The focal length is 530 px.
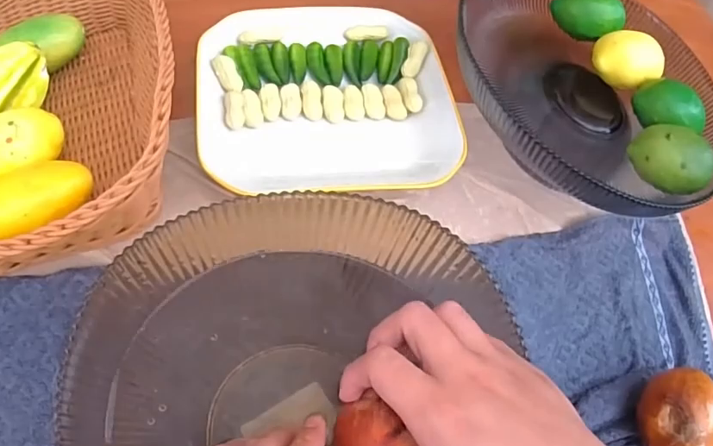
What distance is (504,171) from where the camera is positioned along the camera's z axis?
17.32 inches

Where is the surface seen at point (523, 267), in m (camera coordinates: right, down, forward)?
(0.129, 0.031, 0.398)

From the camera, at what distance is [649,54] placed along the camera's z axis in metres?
0.39

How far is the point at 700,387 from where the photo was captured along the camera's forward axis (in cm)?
30.0

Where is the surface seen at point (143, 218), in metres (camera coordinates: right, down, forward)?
(-0.148, -0.006, 0.354)

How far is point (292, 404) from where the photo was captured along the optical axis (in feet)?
1.04

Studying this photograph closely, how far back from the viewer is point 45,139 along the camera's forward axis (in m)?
0.34

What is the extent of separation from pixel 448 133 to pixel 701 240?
0.927 ft

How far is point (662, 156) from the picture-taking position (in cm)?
34.8

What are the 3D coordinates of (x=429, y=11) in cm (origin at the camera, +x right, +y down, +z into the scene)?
(7.9, -22.7, 53.3)

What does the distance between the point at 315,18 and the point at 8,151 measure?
0.28 metres

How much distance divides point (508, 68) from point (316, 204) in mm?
223

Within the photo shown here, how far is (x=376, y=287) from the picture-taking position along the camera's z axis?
0.38 m

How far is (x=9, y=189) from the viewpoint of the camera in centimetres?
29.8

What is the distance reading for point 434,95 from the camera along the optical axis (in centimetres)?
42.5
